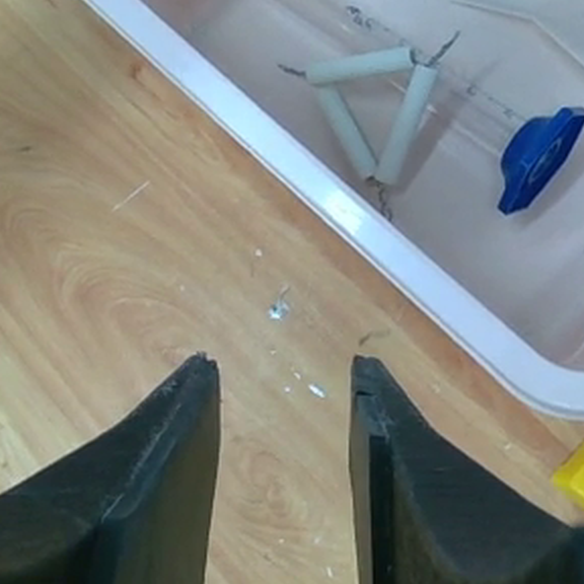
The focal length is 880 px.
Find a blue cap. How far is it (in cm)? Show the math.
Position in the image: (544, 140)
Endpoints: (499, 208), (566, 108)
Span in the image = √((566 - 499)² + (208 - 108)²) = 120 px
Actual span ≈ 4.9 cm
Distance = focal length · actual span / span in the image = 880 · 4.9 / 120 = 35.9 cm
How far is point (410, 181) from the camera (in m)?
0.407
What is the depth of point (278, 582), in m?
0.386
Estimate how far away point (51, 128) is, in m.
0.444
